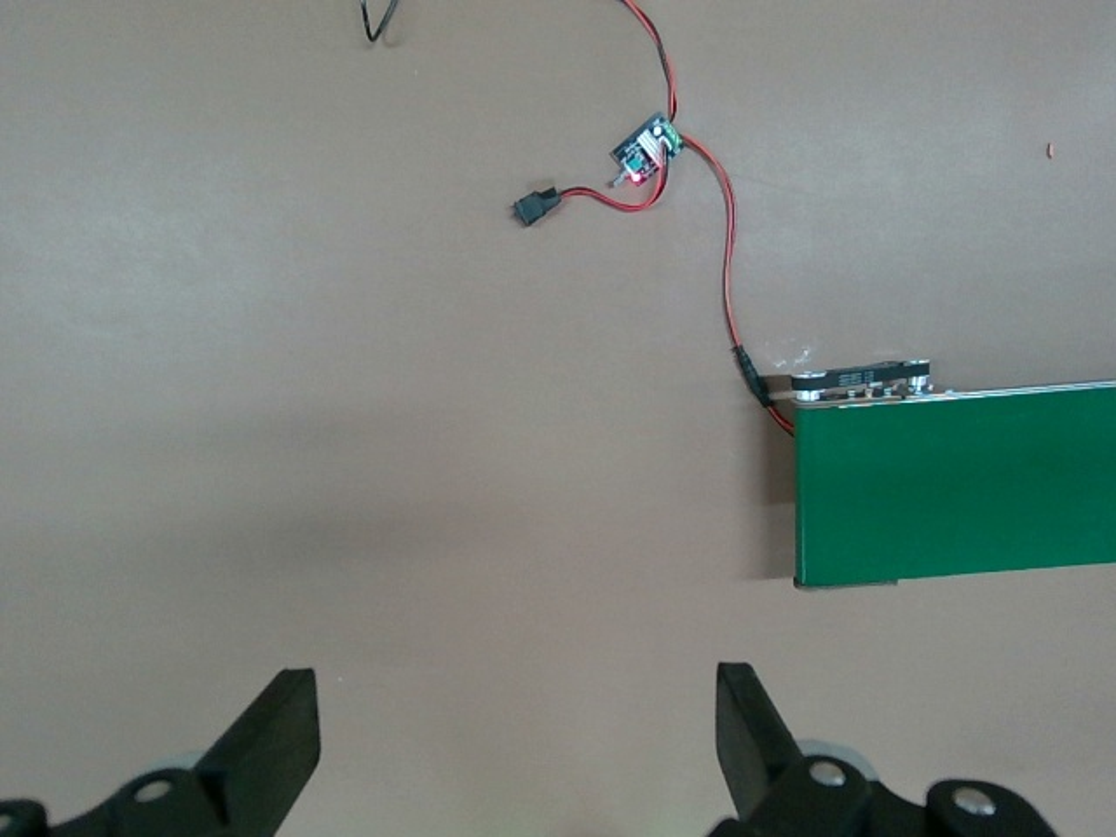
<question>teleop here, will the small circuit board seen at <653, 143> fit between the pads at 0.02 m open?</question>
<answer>no</answer>
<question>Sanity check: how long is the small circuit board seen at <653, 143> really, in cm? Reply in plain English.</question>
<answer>The object referred to as the small circuit board seen at <653, 143> is roughly 5.8 cm long.</answer>
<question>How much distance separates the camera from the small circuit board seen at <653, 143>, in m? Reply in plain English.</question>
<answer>In camera coordinates, the small circuit board seen at <653, 143> has a depth of 0.542 m.</answer>
